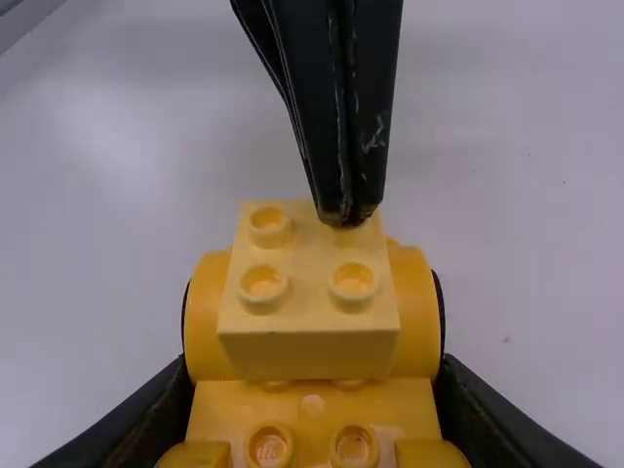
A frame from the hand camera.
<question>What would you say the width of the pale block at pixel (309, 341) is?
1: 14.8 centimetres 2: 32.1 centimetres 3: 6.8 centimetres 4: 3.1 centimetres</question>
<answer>4: 3.1 centimetres</answer>
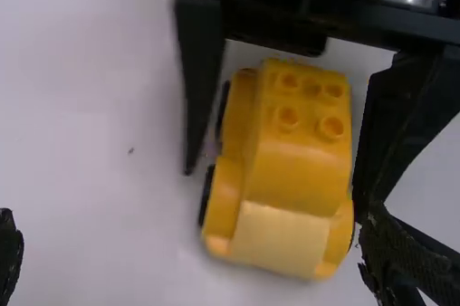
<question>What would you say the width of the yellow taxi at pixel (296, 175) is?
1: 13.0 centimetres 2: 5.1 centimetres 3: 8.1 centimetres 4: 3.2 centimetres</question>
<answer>2: 5.1 centimetres</answer>
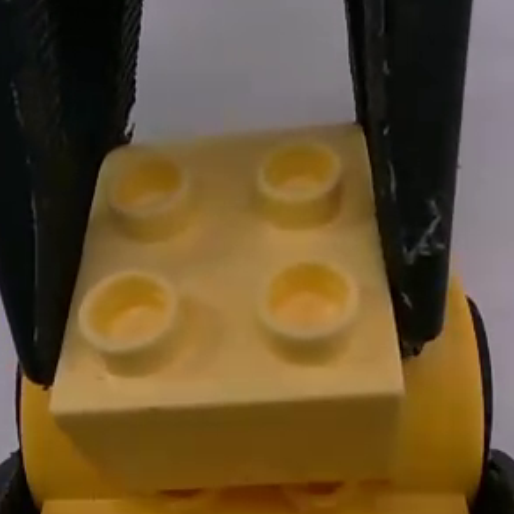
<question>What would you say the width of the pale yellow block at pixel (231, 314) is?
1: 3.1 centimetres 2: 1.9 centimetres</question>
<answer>1: 3.1 centimetres</answer>
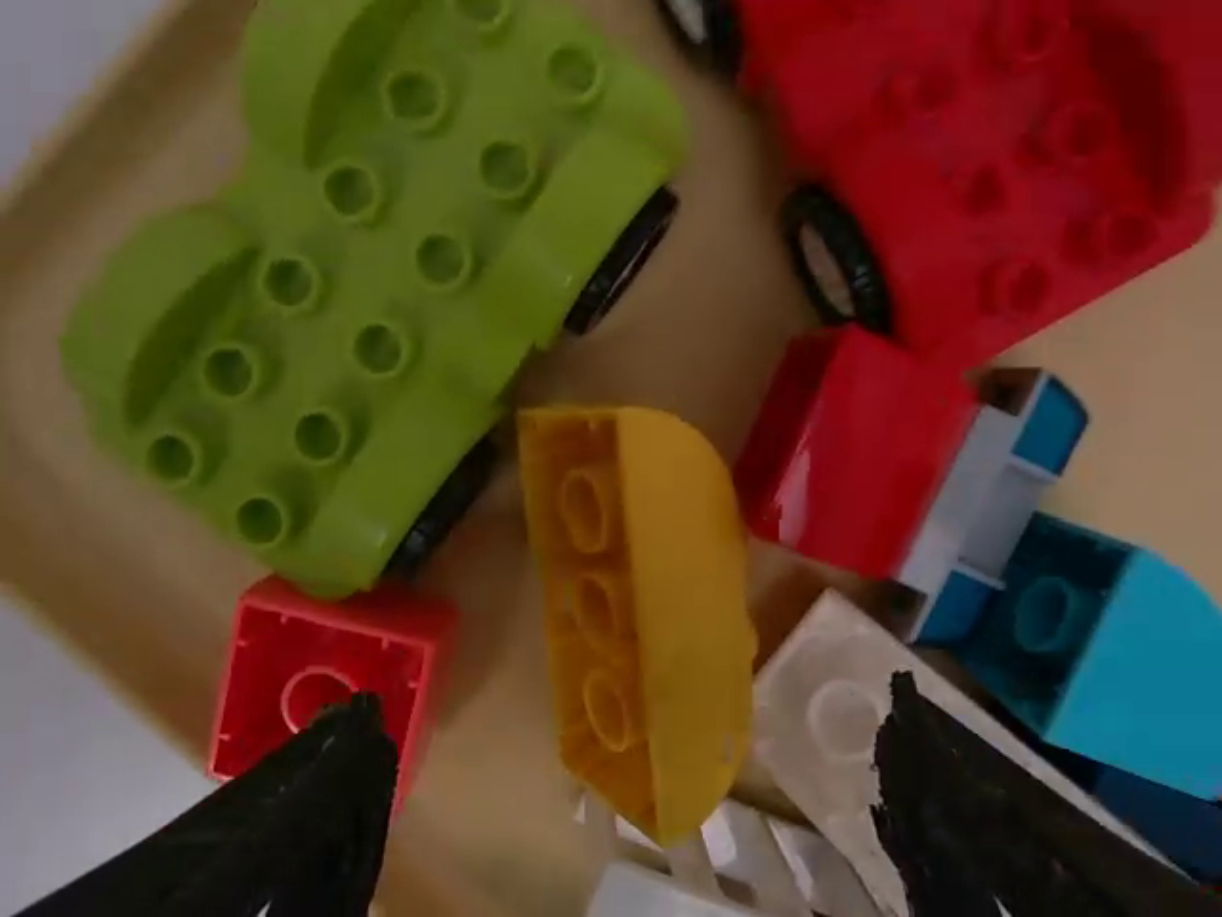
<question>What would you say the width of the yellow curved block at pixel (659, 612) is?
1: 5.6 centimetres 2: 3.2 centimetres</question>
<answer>2: 3.2 centimetres</answer>
